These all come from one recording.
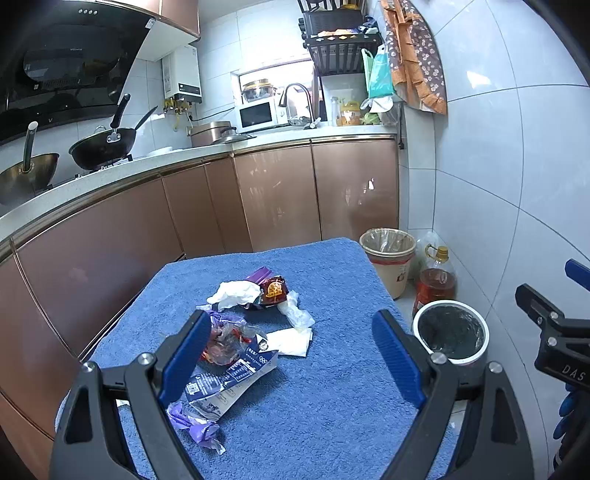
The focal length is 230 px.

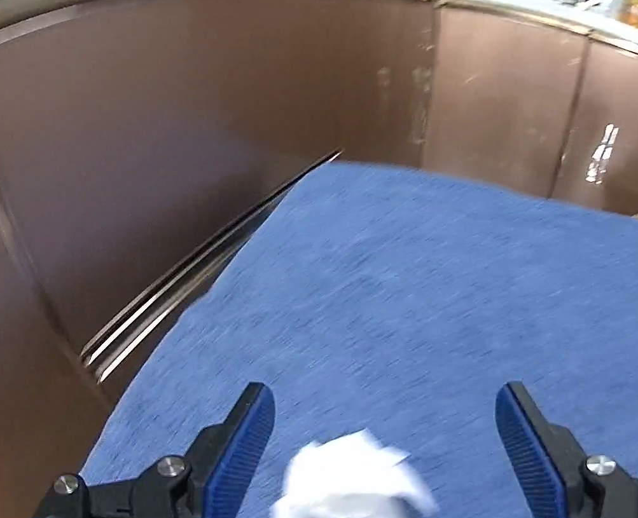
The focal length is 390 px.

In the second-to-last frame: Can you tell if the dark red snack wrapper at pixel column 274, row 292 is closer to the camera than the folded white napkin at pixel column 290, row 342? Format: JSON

{"result": false}

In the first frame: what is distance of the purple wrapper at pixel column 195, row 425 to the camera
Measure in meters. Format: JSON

{"result_m": 0.181}

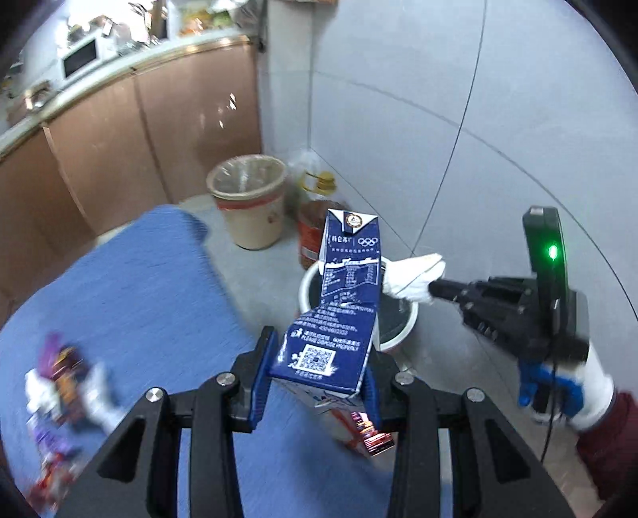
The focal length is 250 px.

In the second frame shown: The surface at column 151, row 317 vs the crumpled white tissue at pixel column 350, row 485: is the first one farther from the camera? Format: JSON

{"result": true}

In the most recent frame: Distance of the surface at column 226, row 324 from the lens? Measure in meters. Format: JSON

{"result_m": 0.232}

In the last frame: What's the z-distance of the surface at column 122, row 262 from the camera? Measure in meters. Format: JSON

{"result_m": 0.272}

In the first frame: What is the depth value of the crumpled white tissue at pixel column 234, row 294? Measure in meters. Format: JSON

{"result_m": 0.396}

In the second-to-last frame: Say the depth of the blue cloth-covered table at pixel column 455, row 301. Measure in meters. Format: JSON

{"result_m": 0.334}

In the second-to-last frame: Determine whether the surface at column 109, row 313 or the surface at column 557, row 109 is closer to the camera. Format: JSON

{"result": "surface at column 109, row 313"}

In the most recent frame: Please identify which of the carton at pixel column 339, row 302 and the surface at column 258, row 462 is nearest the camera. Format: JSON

{"result": "carton at pixel column 339, row 302"}

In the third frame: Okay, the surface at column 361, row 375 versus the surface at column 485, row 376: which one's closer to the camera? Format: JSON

{"result": "surface at column 361, row 375"}

